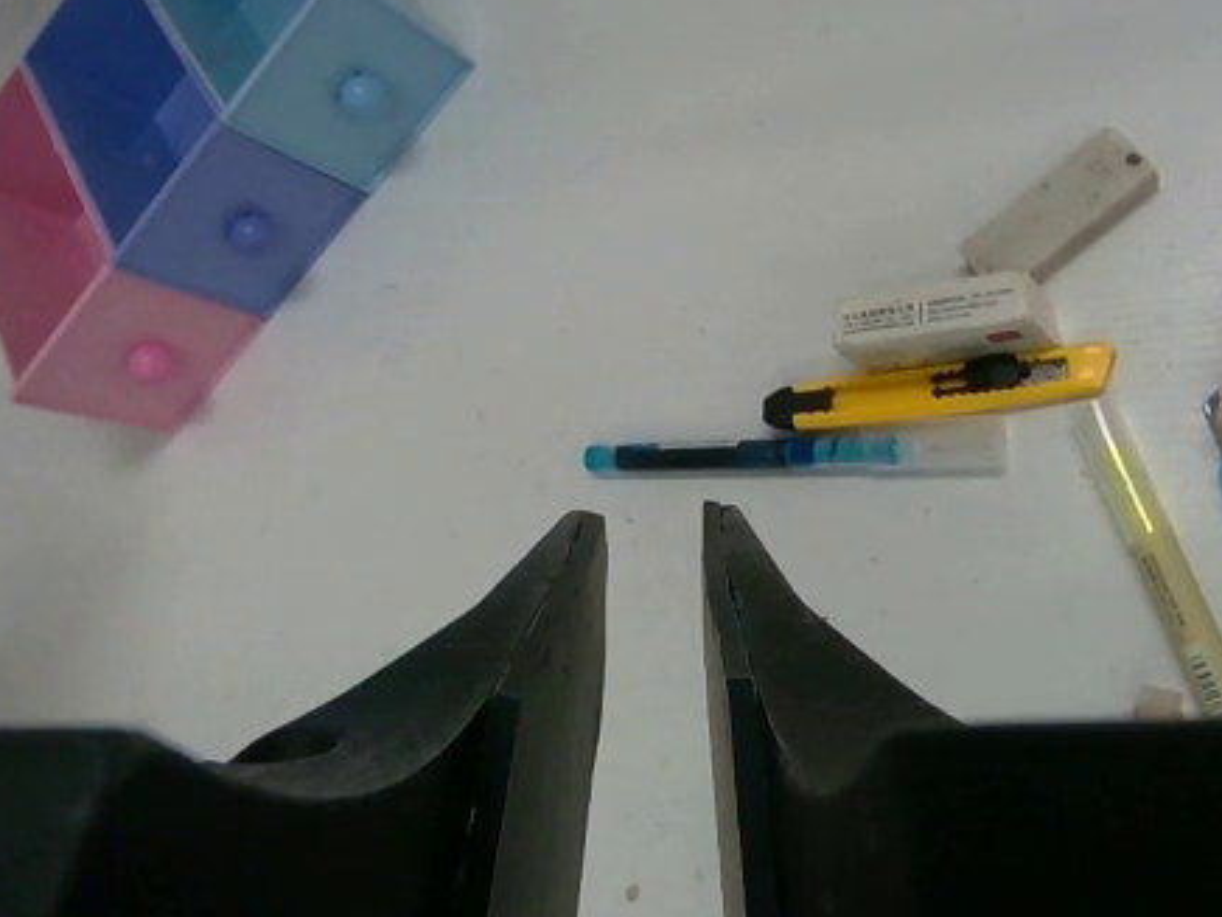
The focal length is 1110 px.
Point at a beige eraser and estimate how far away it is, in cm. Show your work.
Position in the image: (1063, 203)
Endpoints: (1031, 182), (1084, 247)
Apparent span = √((1084 − 1031)² + (247 − 182)²) = 84 px
True span ≈ 2.4 cm
Depth = focal length × true span ÷ apparent span = 1110 × 2.4 ÷ 84 = 31.7 cm
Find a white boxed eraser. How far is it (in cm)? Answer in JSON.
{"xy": [945, 309], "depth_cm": 29.8}
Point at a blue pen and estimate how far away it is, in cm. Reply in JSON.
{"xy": [741, 455], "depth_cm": 34.4}
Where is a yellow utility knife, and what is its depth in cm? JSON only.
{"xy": [940, 394], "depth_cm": 31.5}
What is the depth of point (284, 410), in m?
0.473
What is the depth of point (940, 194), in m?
0.340
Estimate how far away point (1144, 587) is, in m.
0.284
